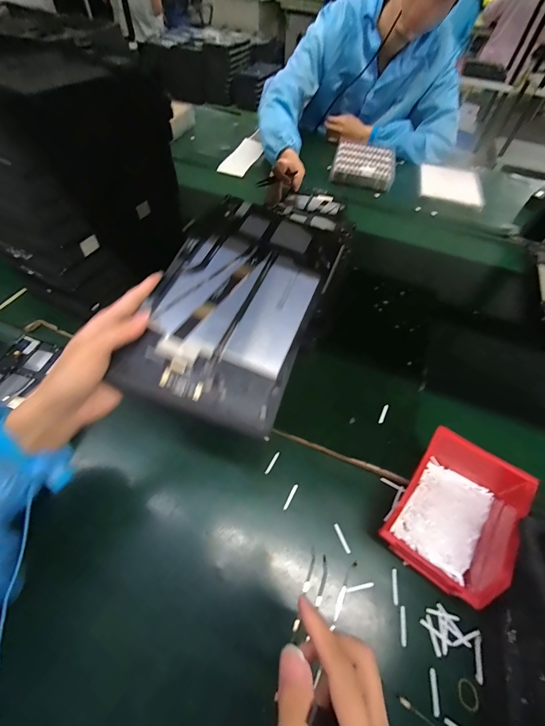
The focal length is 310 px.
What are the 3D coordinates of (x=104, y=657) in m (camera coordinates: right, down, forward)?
(-0.173, 0.303, 0.314)

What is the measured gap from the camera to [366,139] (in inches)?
39.04

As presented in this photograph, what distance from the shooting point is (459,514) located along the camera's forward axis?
1.186ft

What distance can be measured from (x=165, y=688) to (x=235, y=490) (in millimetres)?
194

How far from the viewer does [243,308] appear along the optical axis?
0.298m

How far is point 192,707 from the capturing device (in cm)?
29.6

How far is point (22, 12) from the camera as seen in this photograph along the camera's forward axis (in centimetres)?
103.2

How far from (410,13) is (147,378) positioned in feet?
3.446

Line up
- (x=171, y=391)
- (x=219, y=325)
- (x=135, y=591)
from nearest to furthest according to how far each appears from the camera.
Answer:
1. (x=171, y=391)
2. (x=219, y=325)
3. (x=135, y=591)

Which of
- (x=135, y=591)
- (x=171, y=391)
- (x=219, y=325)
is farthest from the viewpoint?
(x=135, y=591)

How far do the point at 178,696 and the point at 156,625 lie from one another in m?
0.063

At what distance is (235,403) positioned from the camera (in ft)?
0.824

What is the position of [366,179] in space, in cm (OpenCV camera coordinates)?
(25.9, -50.4, 83.7)

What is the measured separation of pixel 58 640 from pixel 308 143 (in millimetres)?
1396

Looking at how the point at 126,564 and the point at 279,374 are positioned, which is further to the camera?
the point at 126,564

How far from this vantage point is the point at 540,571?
252 mm

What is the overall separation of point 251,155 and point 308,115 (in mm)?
304

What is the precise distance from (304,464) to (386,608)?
16.8cm

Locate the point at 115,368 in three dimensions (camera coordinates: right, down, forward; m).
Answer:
(-0.134, 0.005, 0.262)

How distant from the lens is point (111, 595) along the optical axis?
1.111 feet

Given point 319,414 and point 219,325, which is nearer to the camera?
point 219,325

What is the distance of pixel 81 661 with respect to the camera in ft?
1.009

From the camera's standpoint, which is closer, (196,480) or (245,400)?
(245,400)
